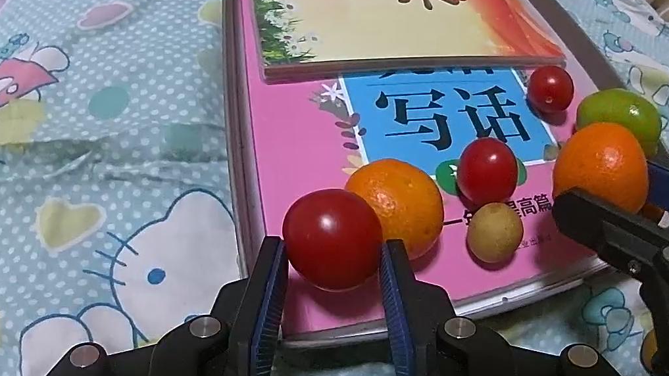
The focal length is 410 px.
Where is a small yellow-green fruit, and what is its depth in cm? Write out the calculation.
Pixel: (495, 231)
Opposite edges: (476, 261), (511, 207)
Apparent size = √((511 - 476)² + (261 - 207)²) = 64 px
True size ≈ 2.5 cm
Distance from the camera = focal length × true size / apparent size = 410 × 2.5 / 64 = 16.0 cm
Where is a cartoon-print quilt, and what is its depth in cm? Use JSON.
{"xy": [17, 117], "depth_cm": 15.1}
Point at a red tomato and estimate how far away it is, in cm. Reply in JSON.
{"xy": [333, 249], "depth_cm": 10.9}
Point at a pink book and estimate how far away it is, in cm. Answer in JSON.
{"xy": [293, 144], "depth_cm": 18.0}
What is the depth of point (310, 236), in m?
0.110
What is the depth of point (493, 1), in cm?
27.1
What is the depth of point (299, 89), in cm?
20.0
